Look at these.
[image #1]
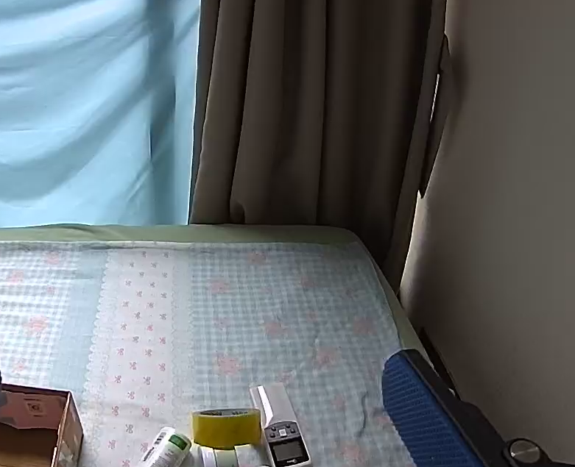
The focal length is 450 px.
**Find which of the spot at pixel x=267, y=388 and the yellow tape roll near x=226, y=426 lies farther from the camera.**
the spot at pixel x=267, y=388

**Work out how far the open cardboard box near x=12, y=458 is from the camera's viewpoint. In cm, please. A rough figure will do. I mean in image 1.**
roughly 50 centimetres

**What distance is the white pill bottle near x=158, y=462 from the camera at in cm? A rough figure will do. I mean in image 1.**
roughly 52 centimetres

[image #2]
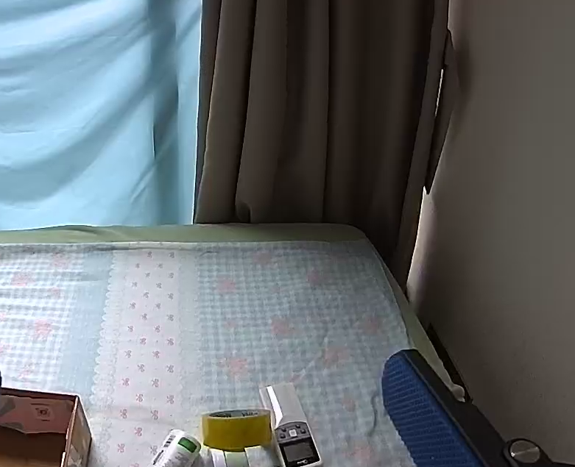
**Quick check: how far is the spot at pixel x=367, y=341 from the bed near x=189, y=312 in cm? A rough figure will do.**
roughly 33 centimetres

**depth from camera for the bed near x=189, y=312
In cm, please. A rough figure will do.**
roughly 82 centimetres

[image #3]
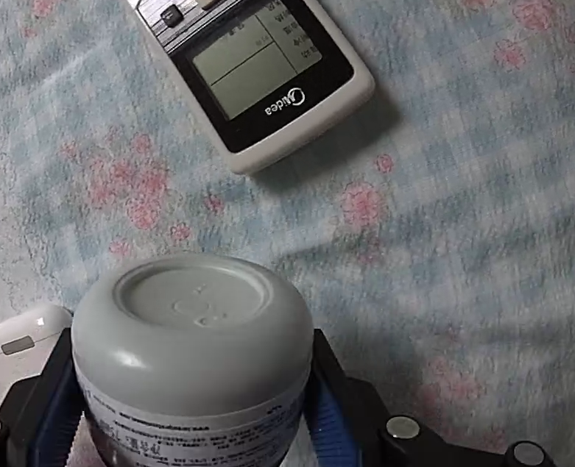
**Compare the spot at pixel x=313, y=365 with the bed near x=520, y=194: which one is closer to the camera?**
the spot at pixel x=313, y=365

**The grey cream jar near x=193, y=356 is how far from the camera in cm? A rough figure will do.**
roughly 8 centimetres

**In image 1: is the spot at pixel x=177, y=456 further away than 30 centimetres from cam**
yes

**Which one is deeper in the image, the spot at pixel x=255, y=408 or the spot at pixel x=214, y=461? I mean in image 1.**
the spot at pixel x=255, y=408

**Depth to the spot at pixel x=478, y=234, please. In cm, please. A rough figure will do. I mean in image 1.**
roughly 89 centimetres

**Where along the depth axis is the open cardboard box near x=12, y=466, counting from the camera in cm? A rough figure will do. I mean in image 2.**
roughly 49 centimetres

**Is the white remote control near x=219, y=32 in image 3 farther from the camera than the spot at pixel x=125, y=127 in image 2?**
no

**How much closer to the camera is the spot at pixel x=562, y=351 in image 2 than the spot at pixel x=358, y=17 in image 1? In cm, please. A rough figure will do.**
27 centimetres

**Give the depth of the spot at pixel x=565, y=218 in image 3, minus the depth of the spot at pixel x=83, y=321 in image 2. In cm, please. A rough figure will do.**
-62 centimetres

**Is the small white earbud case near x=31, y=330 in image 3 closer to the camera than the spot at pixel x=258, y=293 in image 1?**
yes

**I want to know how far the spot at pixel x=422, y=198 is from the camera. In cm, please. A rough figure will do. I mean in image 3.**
roughly 15 centimetres

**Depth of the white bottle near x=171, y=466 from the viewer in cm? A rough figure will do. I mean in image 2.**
roughly 52 centimetres

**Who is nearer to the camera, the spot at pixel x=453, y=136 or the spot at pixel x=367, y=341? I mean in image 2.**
the spot at pixel x=367, y=341

